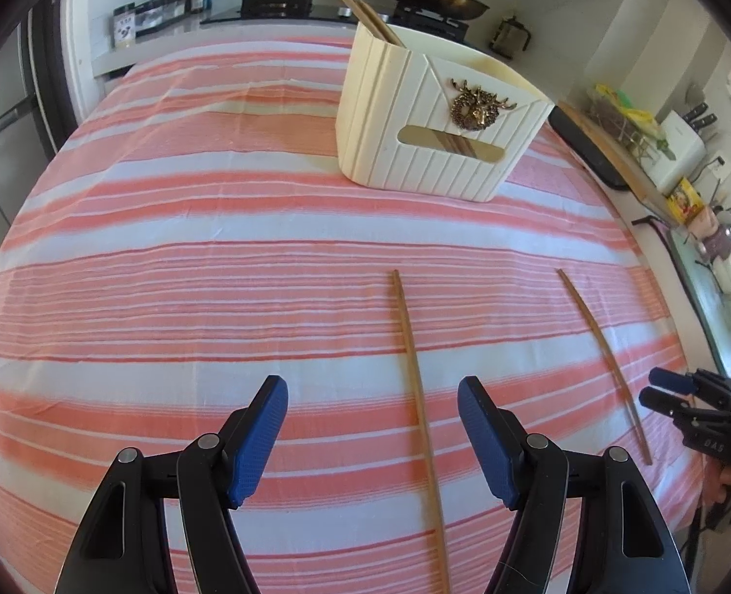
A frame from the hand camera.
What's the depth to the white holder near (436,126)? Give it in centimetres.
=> 19.1 cm, roughly.
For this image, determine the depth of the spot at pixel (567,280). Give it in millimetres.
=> Around 246 mm.
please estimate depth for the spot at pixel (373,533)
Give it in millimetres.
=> It's about 118 mm away.
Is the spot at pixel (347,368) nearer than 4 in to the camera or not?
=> no
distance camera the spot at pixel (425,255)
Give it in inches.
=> The depth is 8.5 in.
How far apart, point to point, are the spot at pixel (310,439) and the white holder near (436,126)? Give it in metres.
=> Just about 0.219 m.
